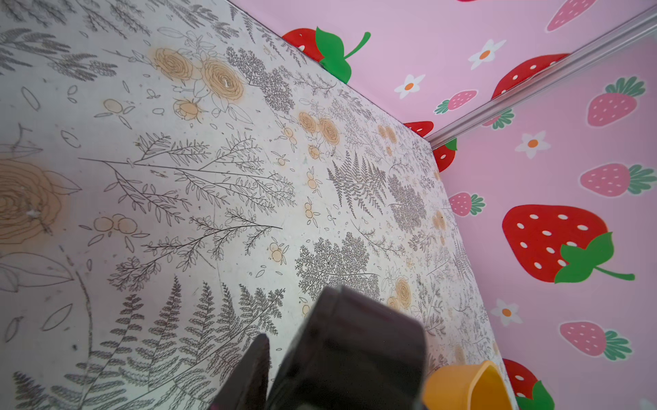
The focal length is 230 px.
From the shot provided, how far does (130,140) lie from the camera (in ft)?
0.50

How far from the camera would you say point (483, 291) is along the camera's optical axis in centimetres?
62.4

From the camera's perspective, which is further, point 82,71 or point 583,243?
point 583,243

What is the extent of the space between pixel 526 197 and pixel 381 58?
489 mm

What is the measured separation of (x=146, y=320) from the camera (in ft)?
0.43

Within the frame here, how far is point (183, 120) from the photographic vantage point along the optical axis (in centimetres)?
18.2

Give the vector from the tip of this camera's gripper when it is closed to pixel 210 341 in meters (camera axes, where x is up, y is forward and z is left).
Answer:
(-0.027, 0.055, 0.070)

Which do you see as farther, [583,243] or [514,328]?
[514,328]

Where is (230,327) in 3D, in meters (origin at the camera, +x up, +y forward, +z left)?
(-0.074, 0.161, 0.062)

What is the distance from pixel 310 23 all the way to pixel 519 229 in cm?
64.3

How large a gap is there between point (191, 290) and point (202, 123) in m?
0.13

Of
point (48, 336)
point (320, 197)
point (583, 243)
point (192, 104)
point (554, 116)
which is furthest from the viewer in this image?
point (554, 116)

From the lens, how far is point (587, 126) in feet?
1.66

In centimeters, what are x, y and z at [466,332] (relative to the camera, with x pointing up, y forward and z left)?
(-21.3, 44.1, -28.3)

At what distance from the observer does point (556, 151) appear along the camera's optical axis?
1.764 feet

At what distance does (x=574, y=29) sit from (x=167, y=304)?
77.4cm

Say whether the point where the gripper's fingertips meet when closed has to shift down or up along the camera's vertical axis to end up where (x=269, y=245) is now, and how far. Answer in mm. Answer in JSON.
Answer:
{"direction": "up", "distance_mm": 25}

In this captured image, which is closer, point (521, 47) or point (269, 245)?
point (269, 245)

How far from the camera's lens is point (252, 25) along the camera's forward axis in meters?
0.28

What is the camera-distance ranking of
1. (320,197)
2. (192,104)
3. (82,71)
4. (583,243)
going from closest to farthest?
(82,71) < (192,104) < (320,197) < (583,243)

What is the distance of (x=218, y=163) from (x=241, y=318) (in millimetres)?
117

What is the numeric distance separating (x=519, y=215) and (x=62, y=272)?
0.79 m

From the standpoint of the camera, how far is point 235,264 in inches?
6.95

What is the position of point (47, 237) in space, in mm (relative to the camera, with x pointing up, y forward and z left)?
(-11, 115, 137)

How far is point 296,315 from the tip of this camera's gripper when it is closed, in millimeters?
112

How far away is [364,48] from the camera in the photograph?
1.272 feet

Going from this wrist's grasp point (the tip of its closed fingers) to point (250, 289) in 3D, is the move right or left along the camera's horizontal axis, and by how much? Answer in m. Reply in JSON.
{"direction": "left", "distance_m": 0.052}
